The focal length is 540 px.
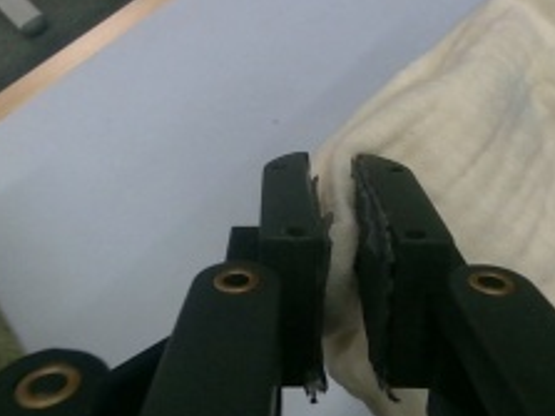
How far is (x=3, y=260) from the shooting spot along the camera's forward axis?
28.7 centimetres

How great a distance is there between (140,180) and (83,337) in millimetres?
89

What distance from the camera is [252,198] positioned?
285 mm

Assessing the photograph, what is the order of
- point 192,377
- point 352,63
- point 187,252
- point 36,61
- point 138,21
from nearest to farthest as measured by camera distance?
point 192,377 < point 187,252 < point 352,63 < point 138,21 < point 36,61

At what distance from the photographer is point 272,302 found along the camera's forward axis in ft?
0.242

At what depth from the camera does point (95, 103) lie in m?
0.332

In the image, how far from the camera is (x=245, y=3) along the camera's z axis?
1.162 ft

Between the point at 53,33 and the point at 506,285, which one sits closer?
the point at 506,285

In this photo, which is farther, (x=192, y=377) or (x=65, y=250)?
(x=65, y=250)

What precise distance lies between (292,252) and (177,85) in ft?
0.868

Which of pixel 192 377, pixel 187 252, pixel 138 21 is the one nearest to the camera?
pixel 192 377

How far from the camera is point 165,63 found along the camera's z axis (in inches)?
13.37

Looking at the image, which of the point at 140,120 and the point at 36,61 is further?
the point at 36,61

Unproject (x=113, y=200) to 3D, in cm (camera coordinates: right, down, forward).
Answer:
(-8.9, -0.4, 29.7)

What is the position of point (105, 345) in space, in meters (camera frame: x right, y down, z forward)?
(-0.081, 0.065, 0.258)

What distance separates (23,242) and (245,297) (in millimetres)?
253

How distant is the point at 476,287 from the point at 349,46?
27.1 cm

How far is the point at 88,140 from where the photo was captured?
1.049ft

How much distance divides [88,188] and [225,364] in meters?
0.262

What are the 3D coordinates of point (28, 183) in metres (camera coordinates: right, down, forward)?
(-0.141, -0.014, 0.310)

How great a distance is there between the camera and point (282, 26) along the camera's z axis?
1.114 ft

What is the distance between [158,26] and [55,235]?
15.4cm

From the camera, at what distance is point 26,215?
30.0 cm
